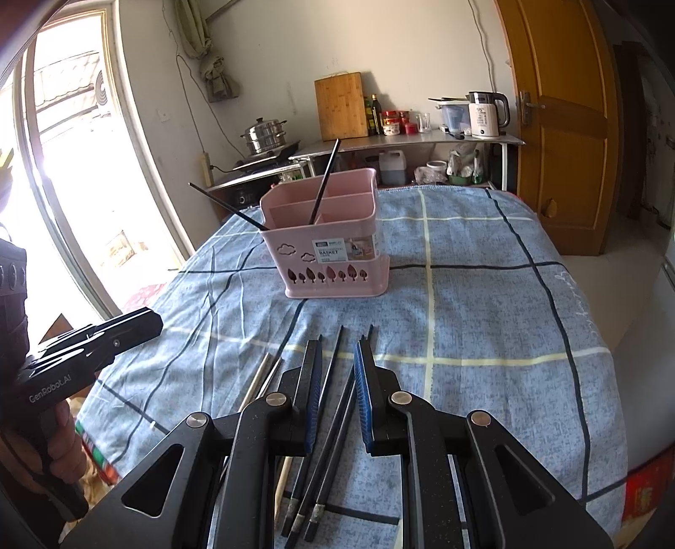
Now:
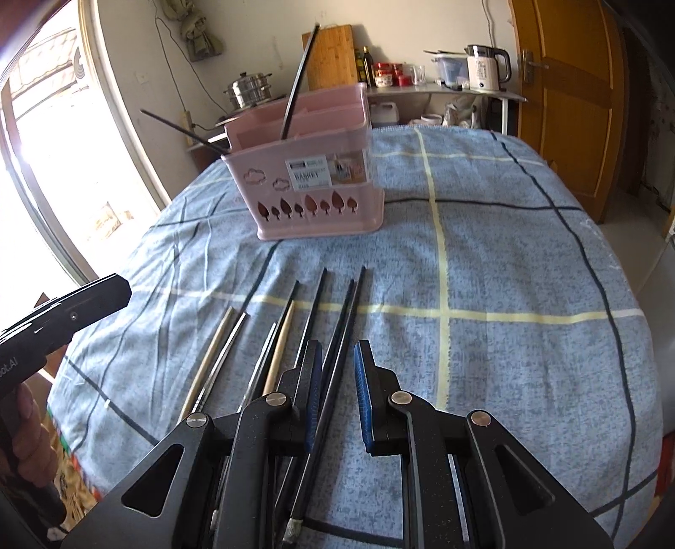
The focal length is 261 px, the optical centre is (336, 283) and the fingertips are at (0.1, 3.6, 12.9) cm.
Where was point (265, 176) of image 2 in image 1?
[295, 250]
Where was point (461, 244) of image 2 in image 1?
[447, 306]
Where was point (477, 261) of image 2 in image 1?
[458, 320]
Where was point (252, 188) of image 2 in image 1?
[283, 258]
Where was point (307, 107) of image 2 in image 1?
[328, 190]
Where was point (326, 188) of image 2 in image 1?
[343, 262]
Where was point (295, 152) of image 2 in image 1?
[319, 234]
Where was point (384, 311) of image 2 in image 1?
[386, 359]
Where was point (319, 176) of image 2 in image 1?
[338, 253]
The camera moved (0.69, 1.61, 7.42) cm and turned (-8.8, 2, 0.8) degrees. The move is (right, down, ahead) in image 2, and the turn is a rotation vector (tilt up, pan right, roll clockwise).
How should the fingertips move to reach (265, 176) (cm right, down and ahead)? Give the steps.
In image 1: (295, 250)
Lens distortion: too large to triangulate
Estimated depth ~ 23.3 cm
Right of the camera ~ -6.9 cm
Down from the camera ~ -10.5 cm
From the fingertips = (right, down, depth) - fingertips = (-6.9, -10.5, 23.3) - (0.1, 3.6, 12.9) = (-7.0, -14.1, 10.4) cm
Between the fingers? no
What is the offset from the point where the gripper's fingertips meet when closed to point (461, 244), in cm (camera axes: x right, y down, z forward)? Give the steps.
In image 1: (447, 306)
Lens distortion: small
With the camera's turn undone = (447, 306) rotated by (8.8, -2, -0.8) degrees = (436, 264)
Shift in x = 436 - 461 = -25 px
Pixels from centre = 436 - 336 = 100 px
Depth = (focal length * move right - pixels from centre * move ahead) / shift = (261 * 0.69 - 100 * 7.42) / (-25) = (180.09 - 742) / (-25) = -561.91 / (-25) = 22.5 cm
Right of the camera ~ 11.9 cm
Down from the camera ~ -3.7 cm
From the fingertips = (right, down, depth) - fingertips = (11.9, -3.7, 22.5) - (0.1, 3.6, 12.9) = (11.8, -7.3, 9.6) cm
Between the fingers? no
